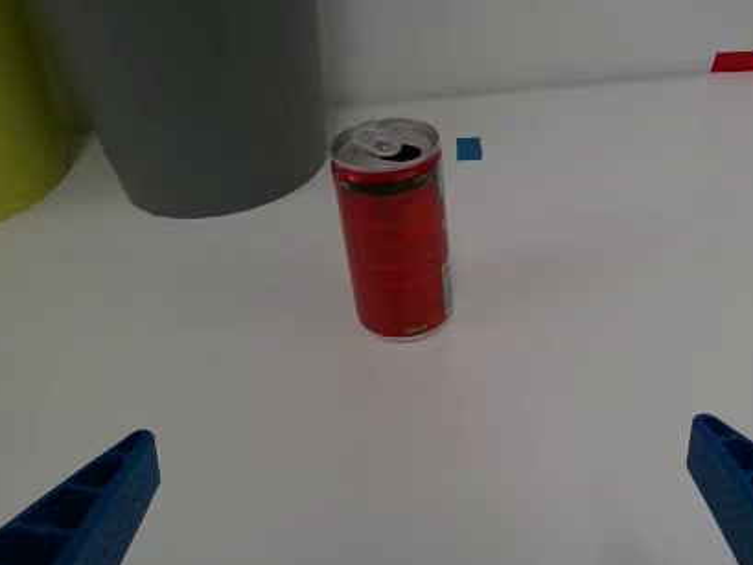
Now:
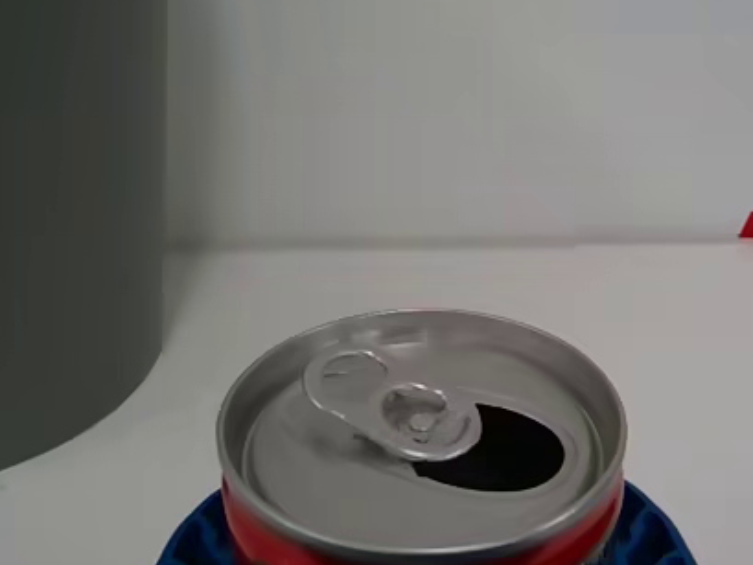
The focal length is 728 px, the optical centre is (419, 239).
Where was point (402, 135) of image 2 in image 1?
[464, 20]
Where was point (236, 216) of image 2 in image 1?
[365, 82]
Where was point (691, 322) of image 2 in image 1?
[650, 123]
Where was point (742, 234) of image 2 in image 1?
[712, 70]
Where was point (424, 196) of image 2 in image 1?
[482, 59]
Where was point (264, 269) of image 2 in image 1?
[384, 112]
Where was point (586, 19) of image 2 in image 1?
out of view
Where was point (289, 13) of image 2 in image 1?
out of view
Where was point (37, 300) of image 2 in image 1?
[274, 113]
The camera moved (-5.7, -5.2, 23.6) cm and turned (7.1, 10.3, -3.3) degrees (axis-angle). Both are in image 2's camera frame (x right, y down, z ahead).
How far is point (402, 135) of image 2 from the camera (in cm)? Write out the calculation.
Same point in image 1: (464, 20)
Lens distortion: small
Corrected for the turn = (464, 20) rotated by (-7.1, -10.3, 3.3) degrees = (343, 114)
Disparity in x = 343 - 402 = -59 px
Pixels from centre = 343 - 419 = -76 px
Depth = (focal length × move right - pixels from centre × move ahead) / disparity = (728 × (-5.7) - (-76) × 23.6) / (-59) = (-4149.6 - (-1793.6)) / (-59) = -2356 / (-59) = 39.9 cm
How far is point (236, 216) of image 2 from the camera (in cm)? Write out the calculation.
Same point in image 1: (365, 82)
Lens distortion: small
Corrected for the turn = (365, 82) rotated by (-7.1, -10.3, 3.3) degrees = (239, 165)
Disparity in y = 165 - 216 = -51 px
Pixels from centre = 165 - 239 = -74 px
Depth = (focal length × move down - pixels from centre × move ahead) / disparity = (728 × (-5.2) - (-74) × 23.6) / (-51) = (-3785.6 - (-1746.4)) / (-51) = -2039.2 / (-51) = 40.0 cm
